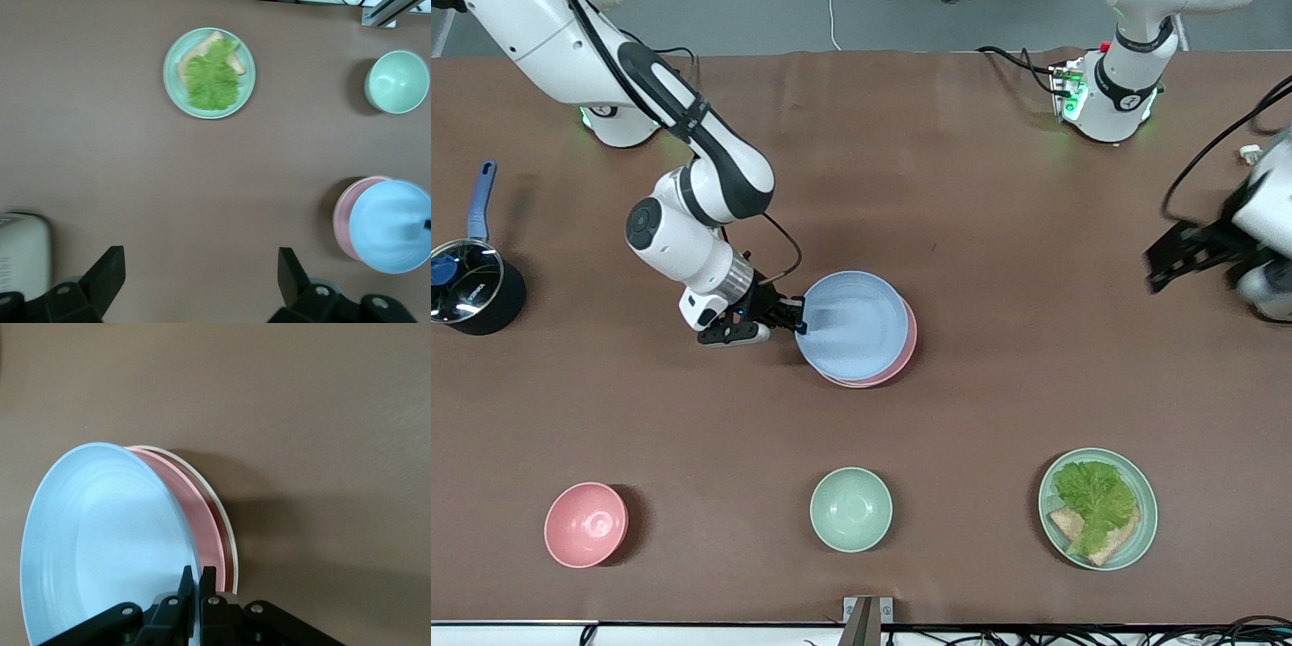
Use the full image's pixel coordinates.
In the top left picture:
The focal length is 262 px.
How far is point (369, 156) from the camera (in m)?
0.623
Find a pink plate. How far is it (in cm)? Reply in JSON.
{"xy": [345, 215], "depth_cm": 55.6}
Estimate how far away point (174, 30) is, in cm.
58.9
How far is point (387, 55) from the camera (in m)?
0.561
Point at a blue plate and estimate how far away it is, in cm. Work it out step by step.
Location: (397, 224)
Edges: (389, 181), (389, 273)
Apparent size = 273 − 181 = 92 px
Physical size ≈ 18.1 cm
Depth = focal length × physical size / apparent size = 262 × 18.1 / 92 = 51.5 cm
